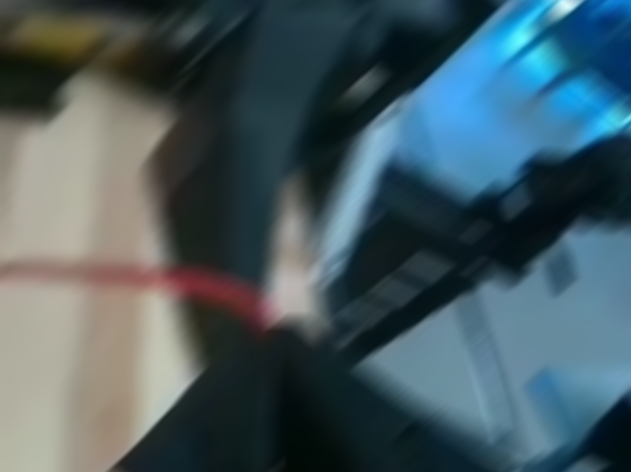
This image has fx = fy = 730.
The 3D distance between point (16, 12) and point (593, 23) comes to 482.1 centimeters.
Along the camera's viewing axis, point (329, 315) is 53.6 centimeters out.
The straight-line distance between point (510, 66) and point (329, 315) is 435.2 centimeters.
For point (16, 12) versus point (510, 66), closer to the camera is point (16, 12).
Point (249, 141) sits 14.2 centimeters from the camera.
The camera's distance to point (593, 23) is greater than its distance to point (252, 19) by 436.3 centimeters.
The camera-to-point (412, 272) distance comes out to 72.8 centimeters.
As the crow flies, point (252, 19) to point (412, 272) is 59.8 centimeters.
